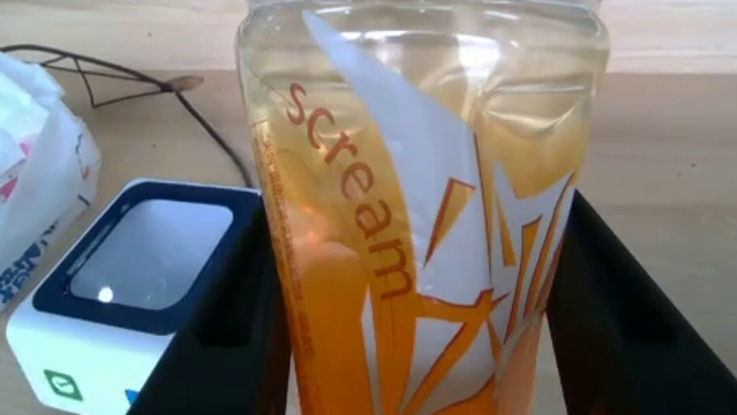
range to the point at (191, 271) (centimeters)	23
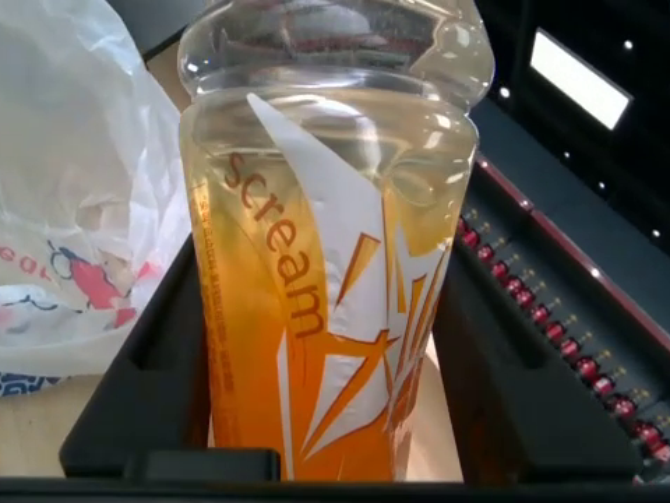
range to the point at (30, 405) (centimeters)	20
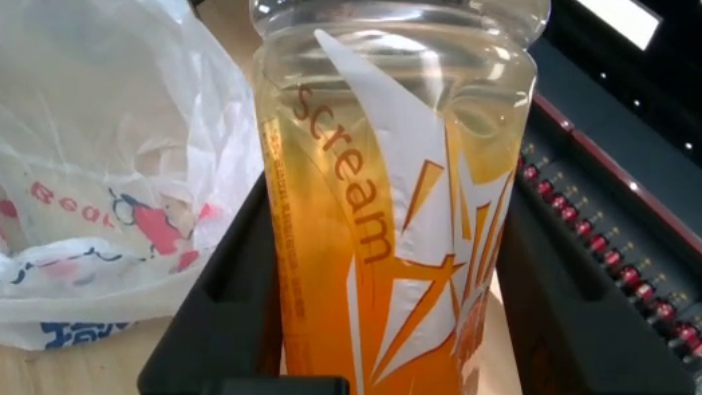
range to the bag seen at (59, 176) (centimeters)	29
